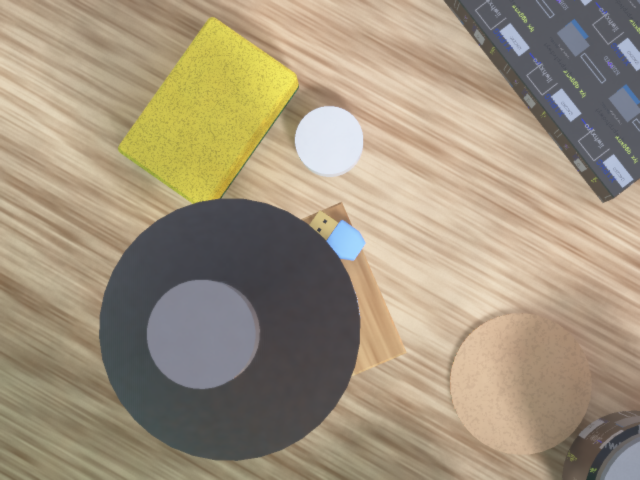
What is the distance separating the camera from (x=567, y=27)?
809 mm

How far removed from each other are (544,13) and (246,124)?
197 mm

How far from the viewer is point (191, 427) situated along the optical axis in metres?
0.414

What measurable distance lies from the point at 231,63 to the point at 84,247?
15.5cm

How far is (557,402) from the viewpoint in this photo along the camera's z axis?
83.2cm

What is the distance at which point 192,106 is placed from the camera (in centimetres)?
81.5

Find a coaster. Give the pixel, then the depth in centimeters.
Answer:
[520,383], 83.3 centimeters

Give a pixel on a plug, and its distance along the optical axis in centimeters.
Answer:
(339, 235), 66.3 centimeters

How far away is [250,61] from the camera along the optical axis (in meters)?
0.815

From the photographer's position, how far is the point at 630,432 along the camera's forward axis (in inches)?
29.39

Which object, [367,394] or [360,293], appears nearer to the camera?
[360,293]

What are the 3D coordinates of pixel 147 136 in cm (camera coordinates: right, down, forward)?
(-10.8, -6.5, 81.4)

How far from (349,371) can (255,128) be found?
39.9cm

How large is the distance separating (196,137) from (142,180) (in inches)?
2.33

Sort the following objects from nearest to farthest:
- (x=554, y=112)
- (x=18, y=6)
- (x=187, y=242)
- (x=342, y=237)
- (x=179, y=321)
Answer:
(x=179, y=321) < (x=187, y=242) < (x=342, y=237) < (x=554, y=112) < (x=18, y=6)

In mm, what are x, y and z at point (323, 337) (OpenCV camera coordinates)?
(1, 31, 414)

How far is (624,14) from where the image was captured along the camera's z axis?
2.653ft

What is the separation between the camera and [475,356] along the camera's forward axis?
835mm

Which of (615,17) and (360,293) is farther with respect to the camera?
(615,17)
